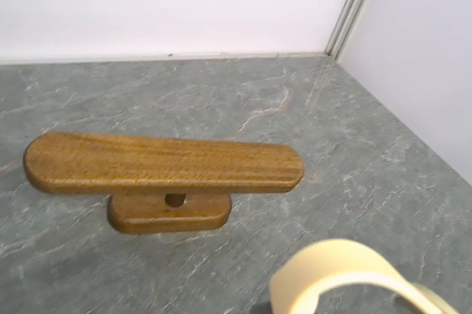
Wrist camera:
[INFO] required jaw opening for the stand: 3.8 in
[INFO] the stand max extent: 8.6 in
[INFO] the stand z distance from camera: 12.6 in
